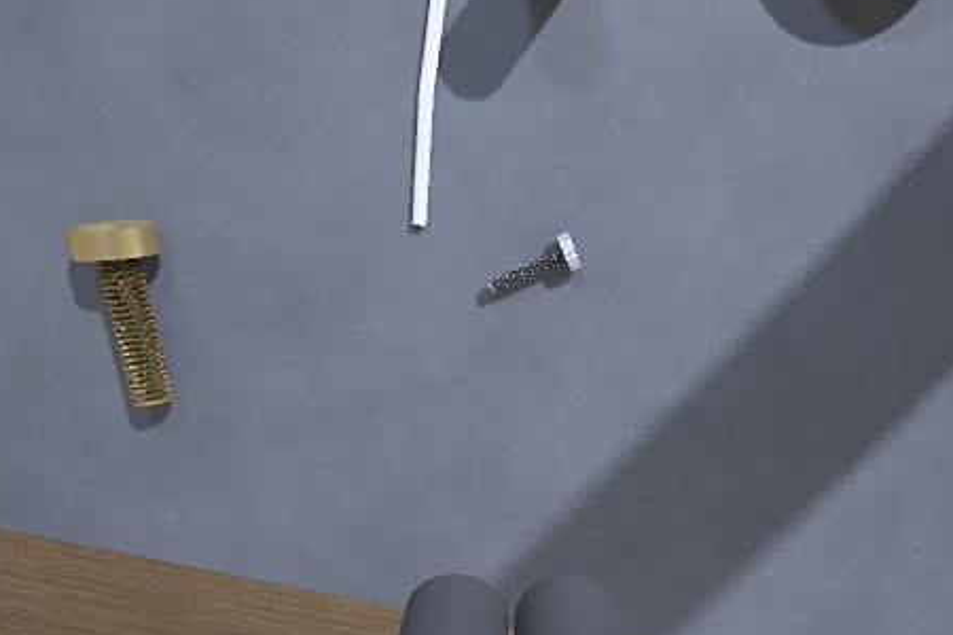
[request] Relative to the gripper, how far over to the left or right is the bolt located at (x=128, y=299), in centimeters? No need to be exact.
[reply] Lining my fingers up with the bolt located at (x=128, y=299) takes a sideways move of 18 cm to the left.
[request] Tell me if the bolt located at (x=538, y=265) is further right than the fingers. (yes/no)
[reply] yes
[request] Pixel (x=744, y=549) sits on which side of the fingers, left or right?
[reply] Relative to the gripper, pixel (x=744, y=549) is on the right.
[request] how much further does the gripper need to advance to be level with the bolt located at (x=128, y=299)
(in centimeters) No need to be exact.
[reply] Projected onto the approach axis, the distance from the fingertips to the bolt located at (x=128, y=299) comes to 26 cm.
